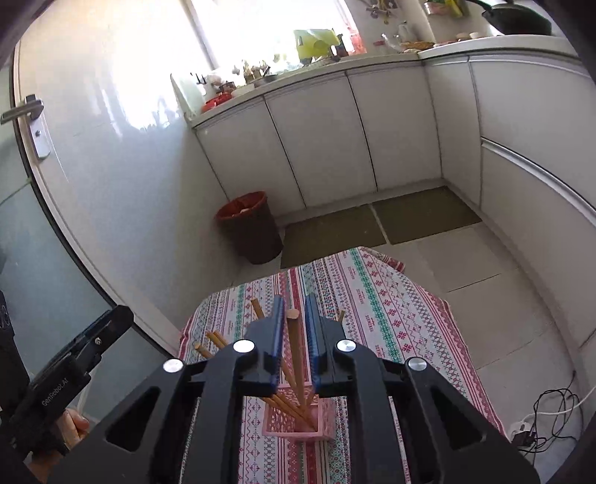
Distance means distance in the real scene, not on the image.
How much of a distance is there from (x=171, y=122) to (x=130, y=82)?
29.7 centimetres

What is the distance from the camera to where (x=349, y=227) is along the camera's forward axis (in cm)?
112.3

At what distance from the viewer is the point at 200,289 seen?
0.82m

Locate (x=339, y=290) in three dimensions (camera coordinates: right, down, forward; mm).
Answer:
(98, 96, 487)

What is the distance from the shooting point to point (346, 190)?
1164 millimetres

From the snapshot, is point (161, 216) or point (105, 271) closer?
point (105, 271)

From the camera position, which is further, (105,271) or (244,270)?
(244,270)

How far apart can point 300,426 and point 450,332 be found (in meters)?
0.29

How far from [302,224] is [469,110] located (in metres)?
1.04

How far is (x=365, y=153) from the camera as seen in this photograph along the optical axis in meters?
1.02

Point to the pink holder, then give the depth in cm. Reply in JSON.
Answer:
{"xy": [294, 424], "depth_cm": 25.0}

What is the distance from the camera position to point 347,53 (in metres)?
1.09

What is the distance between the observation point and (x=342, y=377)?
0.07 m

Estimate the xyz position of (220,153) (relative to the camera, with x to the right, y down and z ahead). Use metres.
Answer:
(-0.379, -0.475, 1.075)

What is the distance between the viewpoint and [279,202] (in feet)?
4.04

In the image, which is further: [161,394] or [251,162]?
[251,162]

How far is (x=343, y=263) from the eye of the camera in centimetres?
54.3

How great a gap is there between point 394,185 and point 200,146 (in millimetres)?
1042
